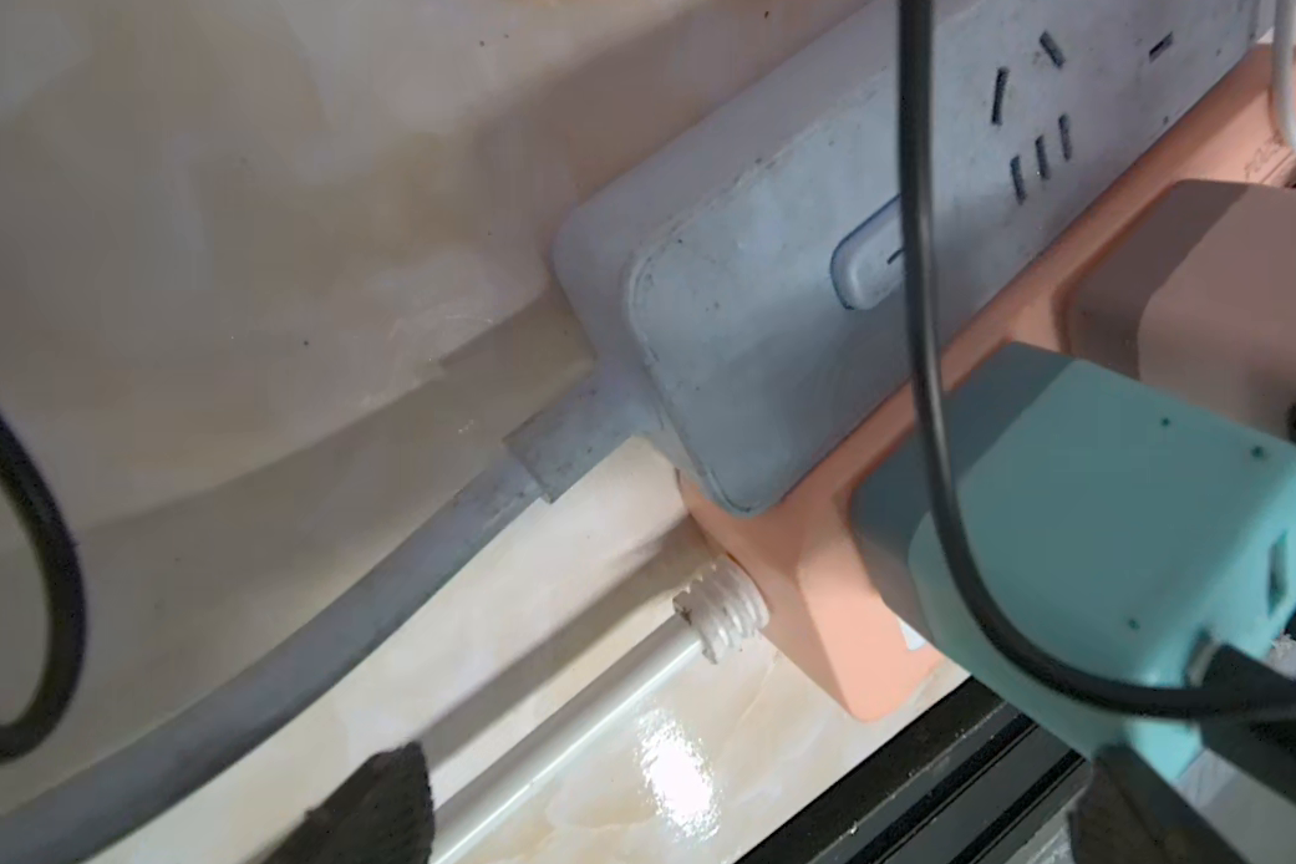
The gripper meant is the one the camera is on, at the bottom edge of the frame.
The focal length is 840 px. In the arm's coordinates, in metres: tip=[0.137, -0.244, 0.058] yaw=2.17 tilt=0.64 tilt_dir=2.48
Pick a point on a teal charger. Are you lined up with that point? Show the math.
Teal charger: at (1143, 518)
Going straight down, the gripper lands at: (562, 606)
Offset right in the image ≈ 0.046 m
Offset up in the image ≈ 0.028 m
Image right, in the arm's axes = (cos(yaw), sin(yaw)) = (cos(2.17), sin(2.17)) = (-0.564, 0.826)
Image up, in the arm's axes = (-sin(yaw), cos(yaw)) = (-0.826, -0.564)
Move = offset right · image right + offset up · image up = 0.046 · (-0.564, 0.826) + 0.028 · (-0.826, -0.564) = (-0.049, 0.022) m
Goal = tip + move = (0.137, -0.244) + (-0.049, 0.022) = (0.088, -0.222) m
Distance to move = √((-0.049)² + 0.022²) = 0.054 m
Lined up (within 0.02 m)? 0.054 ≥ 0.02, so no
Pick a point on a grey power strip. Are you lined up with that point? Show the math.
Grey power strip: at (727, 258)
Going straight down, the gripper lands at: (562, 606)
Offset right in the image ≈ 0.013 m
Offset up in the image ≈ 0.055 m
Image right, in the arm's axes = (cos(yaw), sin(yaw)) = (cos(2.17), sin(2.17)) = (-0.564, 0.826)
Image up, in the arm's axes = (-sin(yaw), cos(yaw)) = (-0.826, -0.564)
Move = offset right · image right + offset up · image up = 0.013 · (-0.564, 0.826) + 0.055 · (-0.826, -0.564) = (-0.053, -0.020) m
Goal = tip + move = (0.137, -0.244) + (-0.053, -0.020) = (0.084, -0.264) m
Distance to move = √((-0.053)² + (-0.020)²) = 0.057 m
Lined up (within 0.02 m)? 0.057 ≥ 0.02, so no
